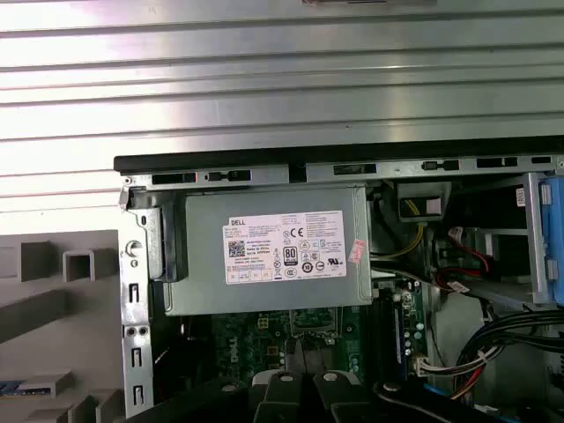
Query: How far away does the grey power supply @ x=270, y=248 sit from the point where this was shot?
A: 224 mm
B: 443 mm
Result: A: 224 mm
Query: gripper aperture needed for the grey power supply @ x=270, y=248?
A: 21 mm
B: 32 mm
C: 50 mm
D: 77 mm
Result: D: 77 mm
Query: Before the grasp: does the white label @ x=294, y=246 fit within a 100 mm grip aperture?
A: Yes
B: No
Result: A: Yes
Query: What's larger, the grey power supply @ x=270, y=248 or the white label @ x=294, y=246?
A: the white label
B: the grey power supply
Result: B: the grey power supply
Query: For this image, determine the depth of the white label @ x=294, y=246.
A: 224 mm
B: 468 mm
Result: A: 224 mm
